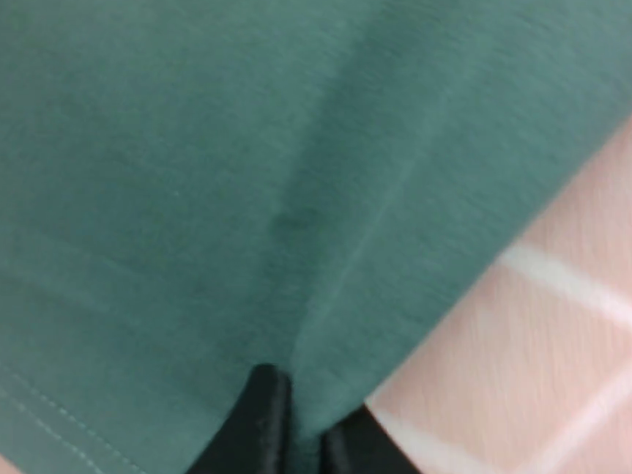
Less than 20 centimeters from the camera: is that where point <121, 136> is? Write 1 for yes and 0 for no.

1

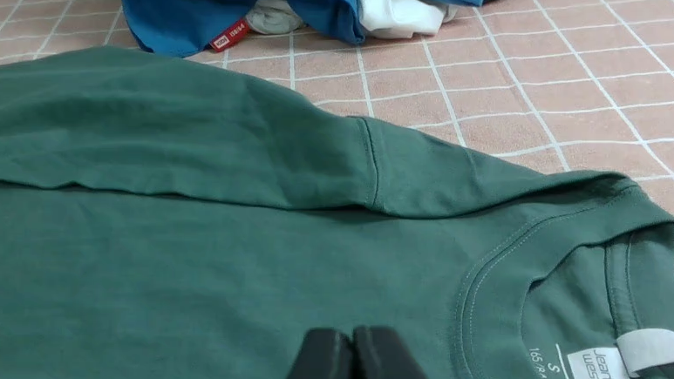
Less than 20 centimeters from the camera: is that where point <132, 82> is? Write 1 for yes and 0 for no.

0

